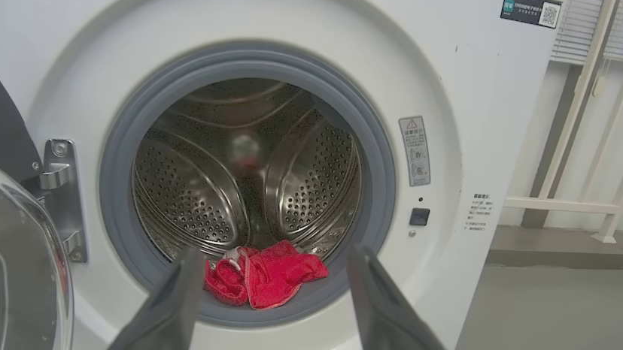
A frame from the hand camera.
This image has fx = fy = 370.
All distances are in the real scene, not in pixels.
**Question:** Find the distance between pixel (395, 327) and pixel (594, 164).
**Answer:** About 76.5 inches.

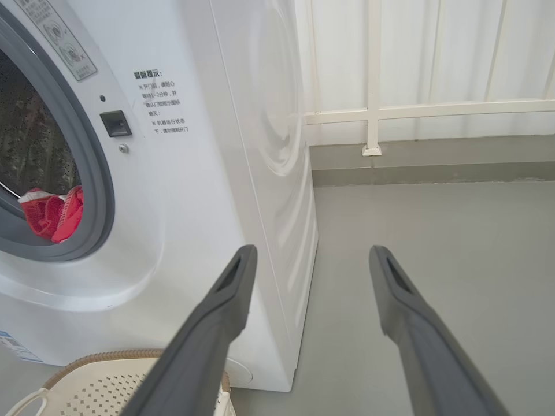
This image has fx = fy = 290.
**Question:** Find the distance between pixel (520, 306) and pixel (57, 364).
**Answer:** About 38.7 inches.

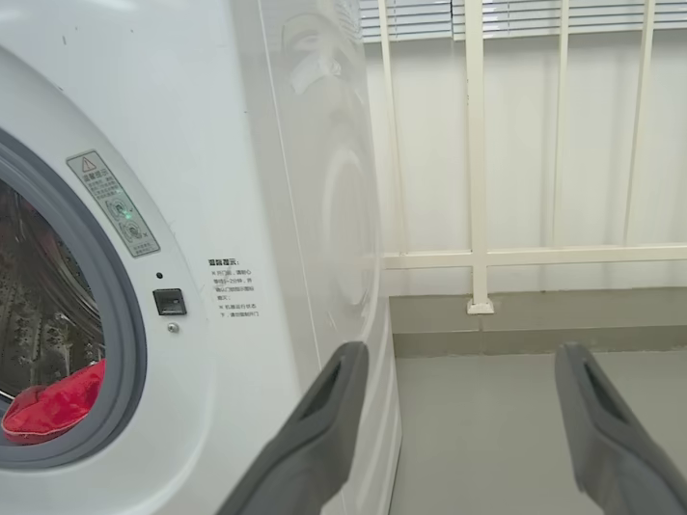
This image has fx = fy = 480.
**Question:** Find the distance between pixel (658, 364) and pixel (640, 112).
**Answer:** About 25.6 inches.

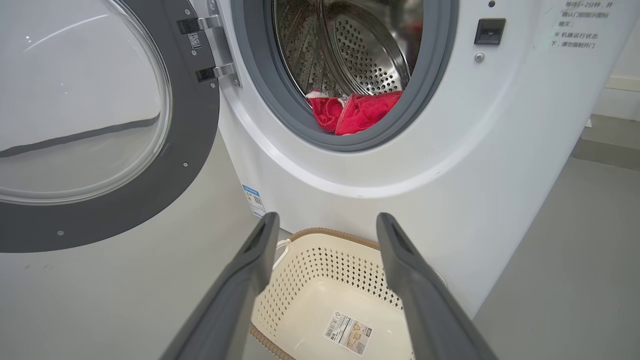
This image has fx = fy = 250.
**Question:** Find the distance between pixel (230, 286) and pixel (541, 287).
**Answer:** About 26.8 inches.

